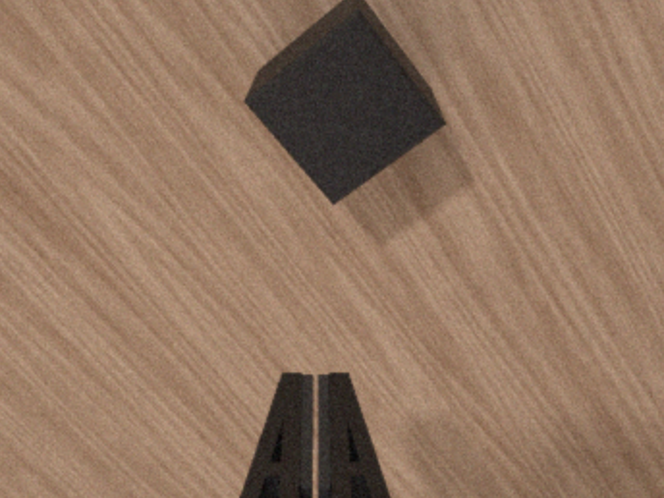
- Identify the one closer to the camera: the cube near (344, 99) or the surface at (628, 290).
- The cube near (344, 99), it seems.
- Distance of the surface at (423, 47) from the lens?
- The surface at (423, 47) sits about 18.8 cm away.
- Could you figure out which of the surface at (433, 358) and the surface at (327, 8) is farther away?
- Looks like the surface at (433, 358).
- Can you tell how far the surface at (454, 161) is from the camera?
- About 20.3 cm from the camera.
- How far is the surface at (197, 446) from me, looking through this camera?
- Maybe 25.4 cm.
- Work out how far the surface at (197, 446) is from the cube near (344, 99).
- Roughly 14.8 cm in a straight line.
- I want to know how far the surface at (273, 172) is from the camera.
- The surface at (273, 172) sits about 20.5 cm away.
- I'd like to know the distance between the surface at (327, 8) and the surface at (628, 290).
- Around 12.4 cm, point to point.
